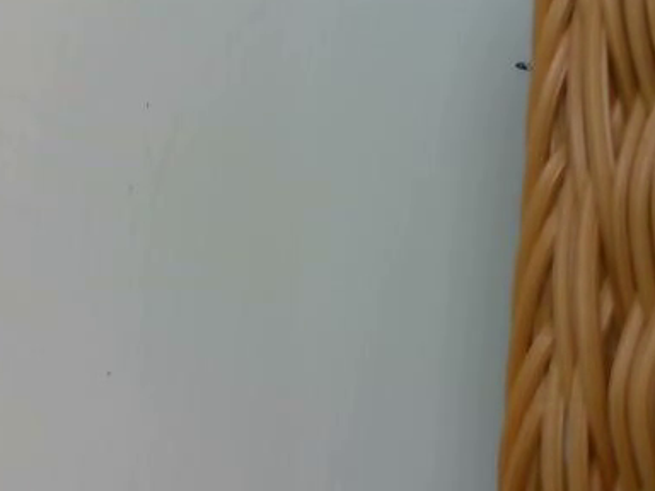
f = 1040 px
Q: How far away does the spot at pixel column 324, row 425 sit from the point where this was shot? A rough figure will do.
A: Around 27 cm.
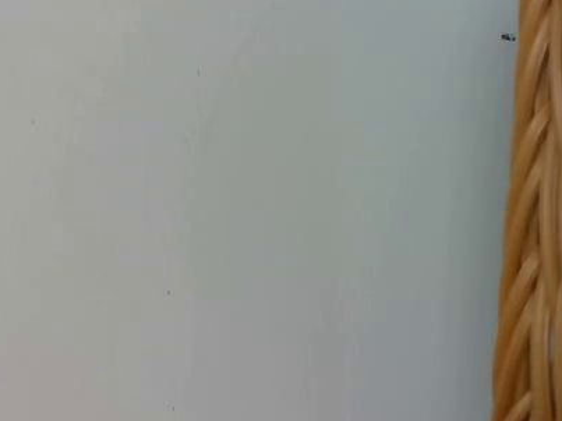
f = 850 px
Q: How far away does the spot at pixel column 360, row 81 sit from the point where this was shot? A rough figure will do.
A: Around 28 cm.
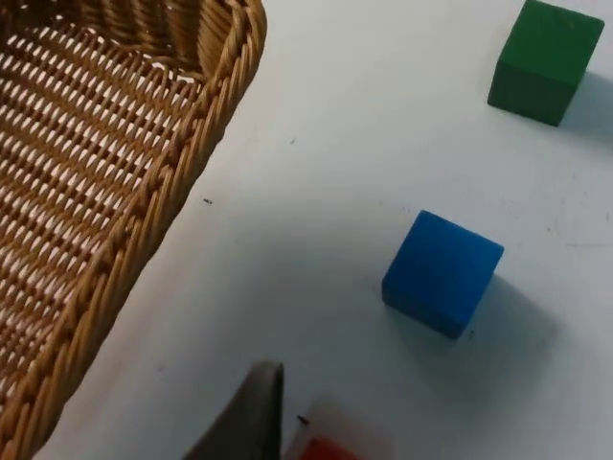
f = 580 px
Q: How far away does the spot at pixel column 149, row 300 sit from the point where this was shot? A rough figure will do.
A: Around 39 cm.
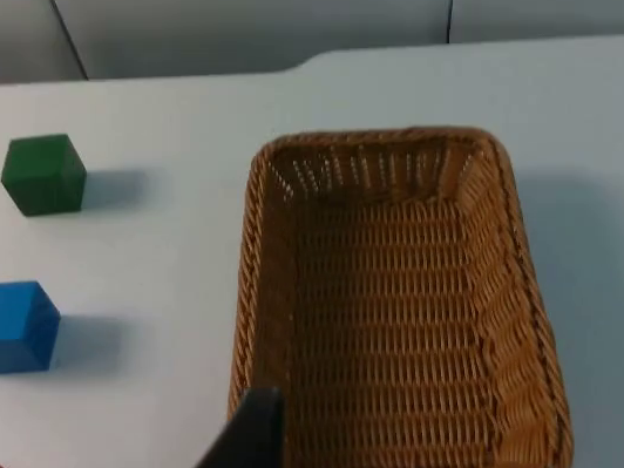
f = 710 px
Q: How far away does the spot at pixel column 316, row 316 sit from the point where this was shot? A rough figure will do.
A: Around 54 cm.
